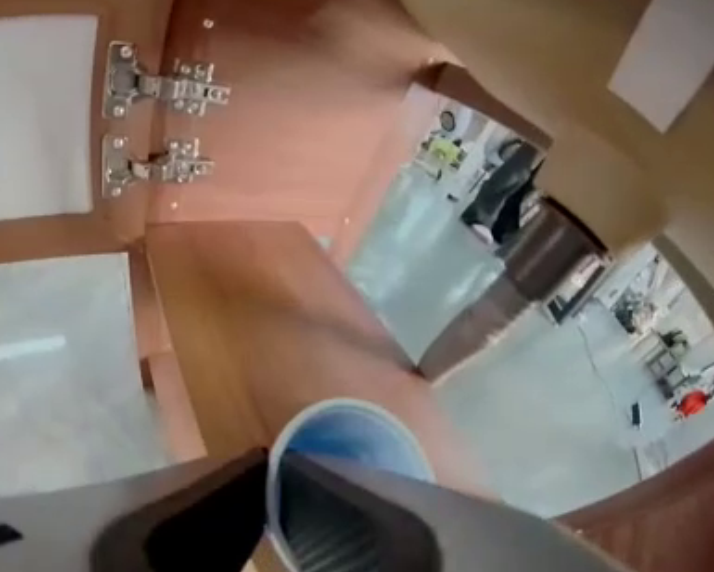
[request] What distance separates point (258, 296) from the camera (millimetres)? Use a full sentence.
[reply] Point (258, 296) is at a depth of 268 mm.
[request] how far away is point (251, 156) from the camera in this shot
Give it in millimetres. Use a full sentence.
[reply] The photo places point (251, 156) at a depth of 281 mm.
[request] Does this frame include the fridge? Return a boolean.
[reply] false
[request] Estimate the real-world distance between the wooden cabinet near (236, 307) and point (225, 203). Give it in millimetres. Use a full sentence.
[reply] In the real scene, the wooden cabinet near (236, 307) and point (225, 203) are separated by 139 mm, point to point.
